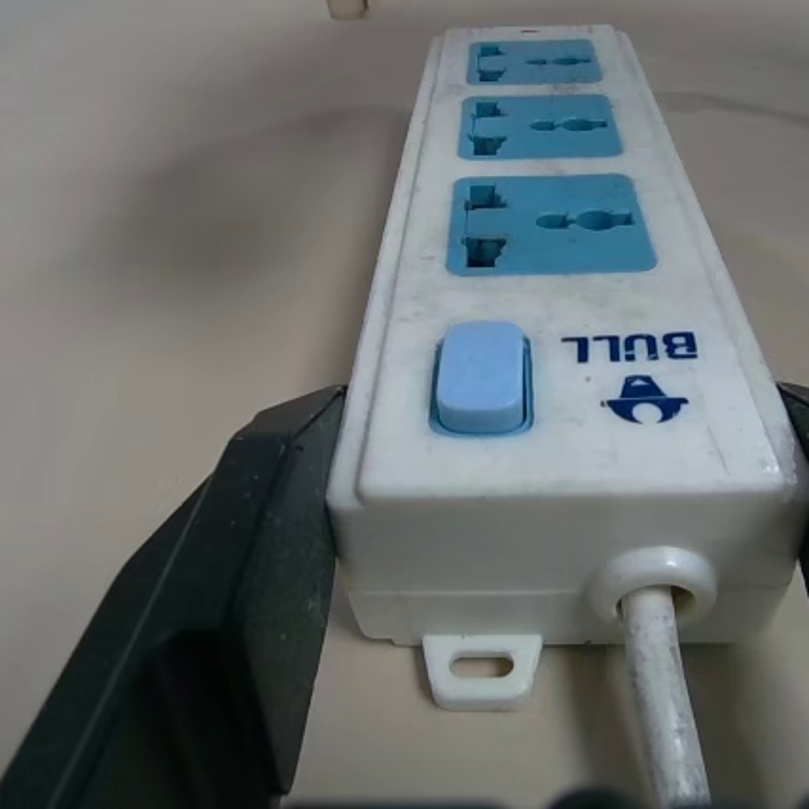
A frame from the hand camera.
With the gripper opened to 44 millimetres, will the power strip @ <567, 440> fit between the fingers?
No.

